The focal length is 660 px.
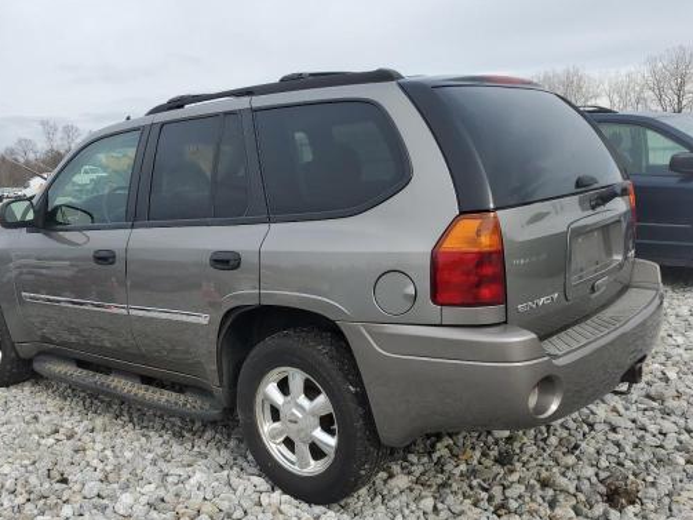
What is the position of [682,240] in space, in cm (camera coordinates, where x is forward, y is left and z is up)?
(639, -316, 18)

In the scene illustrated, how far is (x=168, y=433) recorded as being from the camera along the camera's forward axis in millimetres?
3775

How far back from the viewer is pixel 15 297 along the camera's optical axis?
426cm

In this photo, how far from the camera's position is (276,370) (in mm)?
2922

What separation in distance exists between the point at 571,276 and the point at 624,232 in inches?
27.2

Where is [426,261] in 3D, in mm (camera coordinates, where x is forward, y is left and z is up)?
(2426, -289, -6)

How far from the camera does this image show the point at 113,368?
386 cm

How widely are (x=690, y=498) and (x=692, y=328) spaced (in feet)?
8.73

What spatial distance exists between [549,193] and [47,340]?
3.19m

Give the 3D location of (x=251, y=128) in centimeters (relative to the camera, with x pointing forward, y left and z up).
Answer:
(311, 45, 61)

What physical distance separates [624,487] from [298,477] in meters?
1.45

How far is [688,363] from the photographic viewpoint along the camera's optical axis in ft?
14.5

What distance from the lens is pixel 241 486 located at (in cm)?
312

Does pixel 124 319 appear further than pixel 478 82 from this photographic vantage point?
Yes

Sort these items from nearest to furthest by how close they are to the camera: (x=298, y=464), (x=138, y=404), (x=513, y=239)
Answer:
(x=513, y=239) → (x=298, y=464) → (x=138, y=404)

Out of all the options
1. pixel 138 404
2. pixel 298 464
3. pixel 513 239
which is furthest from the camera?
pixel 138 404

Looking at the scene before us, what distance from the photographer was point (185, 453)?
3.52m

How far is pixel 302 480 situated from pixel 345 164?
1395mm

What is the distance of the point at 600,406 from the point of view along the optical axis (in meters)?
3.78

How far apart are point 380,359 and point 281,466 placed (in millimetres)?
834

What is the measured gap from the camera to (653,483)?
3.00 m

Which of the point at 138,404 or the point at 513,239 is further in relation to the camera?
the point at 138,404
